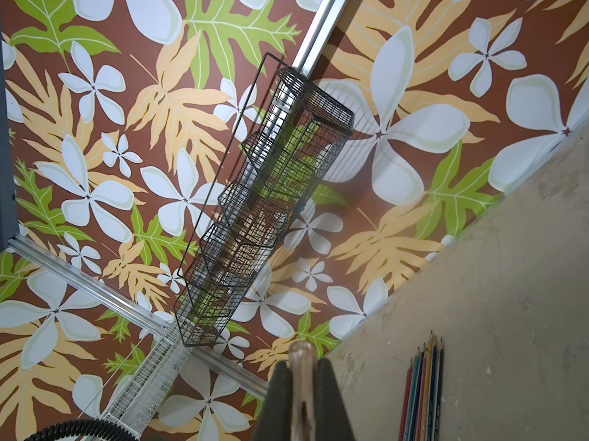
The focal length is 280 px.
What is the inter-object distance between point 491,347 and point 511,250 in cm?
13.1

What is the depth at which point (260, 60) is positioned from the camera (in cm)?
47.0

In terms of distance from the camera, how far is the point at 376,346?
0.56 metres

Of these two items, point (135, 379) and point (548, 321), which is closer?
point (548, 321)

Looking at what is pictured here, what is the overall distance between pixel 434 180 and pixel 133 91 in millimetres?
593

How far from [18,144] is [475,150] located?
3.271 feet

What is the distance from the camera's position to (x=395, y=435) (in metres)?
0.40

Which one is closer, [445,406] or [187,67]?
[445,406]

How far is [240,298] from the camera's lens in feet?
1.84

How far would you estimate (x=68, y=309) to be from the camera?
2.709 ft

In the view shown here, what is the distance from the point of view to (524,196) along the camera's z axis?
0.41 metres

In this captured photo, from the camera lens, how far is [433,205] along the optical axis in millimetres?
524

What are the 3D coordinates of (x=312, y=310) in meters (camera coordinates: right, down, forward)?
(0.048, 0.220, 0.733)

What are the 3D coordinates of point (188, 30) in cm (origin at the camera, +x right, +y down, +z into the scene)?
(-18.0, -30.0, 47.2)

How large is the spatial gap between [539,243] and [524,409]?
188 millimetres

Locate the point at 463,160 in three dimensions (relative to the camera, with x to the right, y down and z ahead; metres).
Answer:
(0.292, -0.096, 0.475)

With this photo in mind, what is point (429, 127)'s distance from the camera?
46.4cm

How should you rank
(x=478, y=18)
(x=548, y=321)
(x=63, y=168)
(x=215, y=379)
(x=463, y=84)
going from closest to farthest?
1. (x=548, y=321)
2. (x=478, y=18)
3. (x=463, y=84)
4. (x=63, y=168)
5. (x=215, y=379)

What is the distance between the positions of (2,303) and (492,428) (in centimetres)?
109.8

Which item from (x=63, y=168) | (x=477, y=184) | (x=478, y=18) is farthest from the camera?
(x=63, y=168)

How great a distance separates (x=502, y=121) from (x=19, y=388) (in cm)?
113.5

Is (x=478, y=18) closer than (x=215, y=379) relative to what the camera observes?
Yes

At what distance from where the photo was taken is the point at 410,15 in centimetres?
39.9
